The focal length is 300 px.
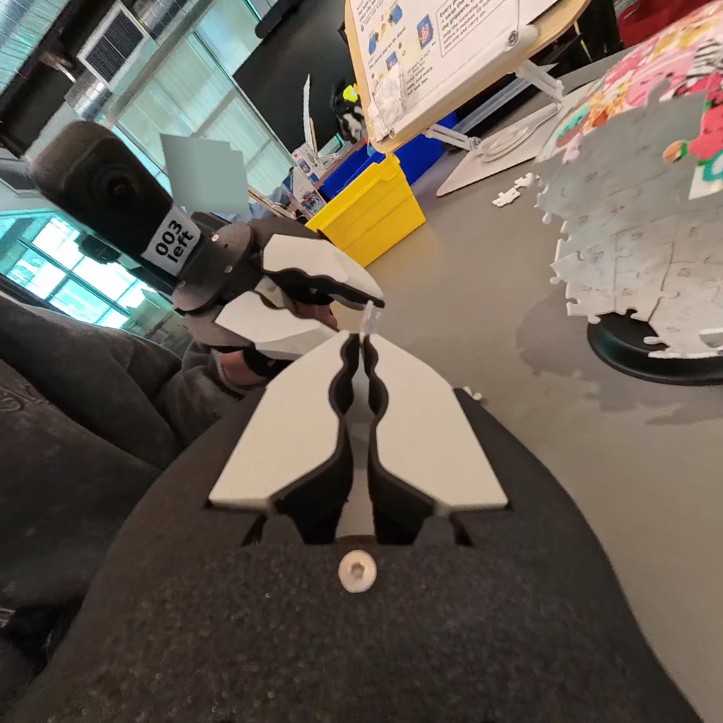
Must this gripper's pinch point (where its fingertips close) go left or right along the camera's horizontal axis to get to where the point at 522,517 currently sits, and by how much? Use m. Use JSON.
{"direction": "right", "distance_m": 0.033}

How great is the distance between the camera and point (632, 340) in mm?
168

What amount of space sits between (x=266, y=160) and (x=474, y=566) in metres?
5.169

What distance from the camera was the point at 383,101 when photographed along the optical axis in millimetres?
461

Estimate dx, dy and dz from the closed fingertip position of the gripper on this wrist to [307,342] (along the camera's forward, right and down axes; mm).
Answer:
(9, -26, 1)

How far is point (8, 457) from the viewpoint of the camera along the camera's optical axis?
18.4 cm

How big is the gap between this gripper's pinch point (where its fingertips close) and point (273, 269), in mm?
77

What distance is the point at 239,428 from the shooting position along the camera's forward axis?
8.0 centimetres

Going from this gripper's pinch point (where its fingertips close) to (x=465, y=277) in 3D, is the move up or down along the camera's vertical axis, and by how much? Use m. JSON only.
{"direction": "up", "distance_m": 0.083}

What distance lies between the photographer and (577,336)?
0.203 m

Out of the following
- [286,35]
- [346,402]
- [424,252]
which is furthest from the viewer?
[286,35]

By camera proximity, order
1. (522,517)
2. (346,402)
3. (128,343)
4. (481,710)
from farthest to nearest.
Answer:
(128,343) > (346,402) > (522,517) > (481,710)

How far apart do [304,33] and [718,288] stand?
412.4 centimetres

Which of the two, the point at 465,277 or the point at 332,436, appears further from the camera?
the point at 465,277

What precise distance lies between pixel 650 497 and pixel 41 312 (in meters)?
0.447

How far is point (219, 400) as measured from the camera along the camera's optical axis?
0.978 ft

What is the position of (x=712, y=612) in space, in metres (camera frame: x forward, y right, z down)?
(0.104, 0.121, 0.086)

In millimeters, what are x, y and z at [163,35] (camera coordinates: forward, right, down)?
(3207, -2092, -3449)

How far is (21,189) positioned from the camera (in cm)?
318.2

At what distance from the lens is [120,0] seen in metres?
2.875

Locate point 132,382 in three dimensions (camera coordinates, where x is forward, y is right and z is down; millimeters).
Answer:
(298, -225, 20)

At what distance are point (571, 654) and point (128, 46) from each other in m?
5.032

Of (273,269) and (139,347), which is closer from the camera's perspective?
(273,269)

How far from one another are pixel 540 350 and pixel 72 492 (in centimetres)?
33.6

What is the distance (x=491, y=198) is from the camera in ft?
1.377

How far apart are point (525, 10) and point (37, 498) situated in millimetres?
590
